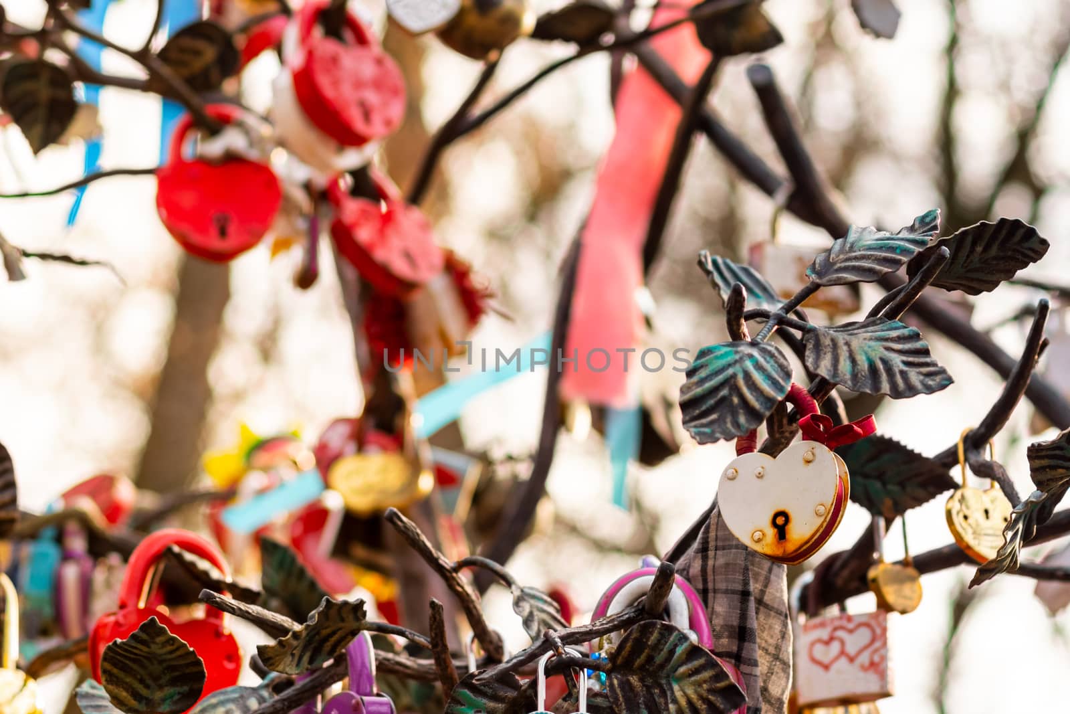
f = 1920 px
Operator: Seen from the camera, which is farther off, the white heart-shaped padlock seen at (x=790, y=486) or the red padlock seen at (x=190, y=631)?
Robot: The red padlock is further.
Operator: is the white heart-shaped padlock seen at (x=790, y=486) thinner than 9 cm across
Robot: yes
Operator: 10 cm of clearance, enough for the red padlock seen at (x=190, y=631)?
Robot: yes
